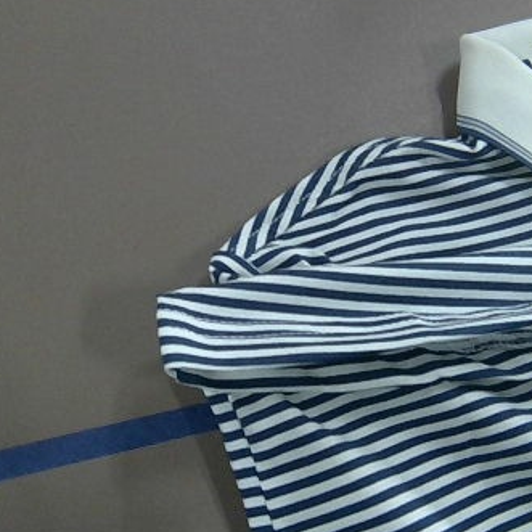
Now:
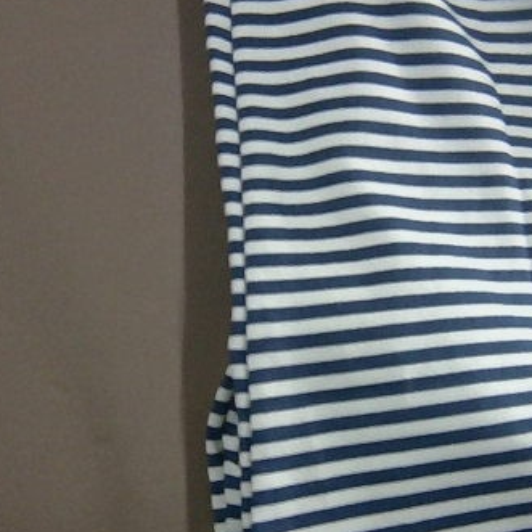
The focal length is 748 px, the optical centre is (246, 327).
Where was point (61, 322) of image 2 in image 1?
out of view
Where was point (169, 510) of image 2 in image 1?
out of view
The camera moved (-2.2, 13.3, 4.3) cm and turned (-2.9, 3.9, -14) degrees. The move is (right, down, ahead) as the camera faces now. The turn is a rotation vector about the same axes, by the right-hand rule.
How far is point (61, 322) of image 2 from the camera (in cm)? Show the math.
Same point in image 1: out of view, so can't triangulate
Estimated depth: about 17.3 cm
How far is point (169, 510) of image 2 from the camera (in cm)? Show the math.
Same point in image 1: out of view, so can't triangulate
Estimated depth: about 17.0 cm
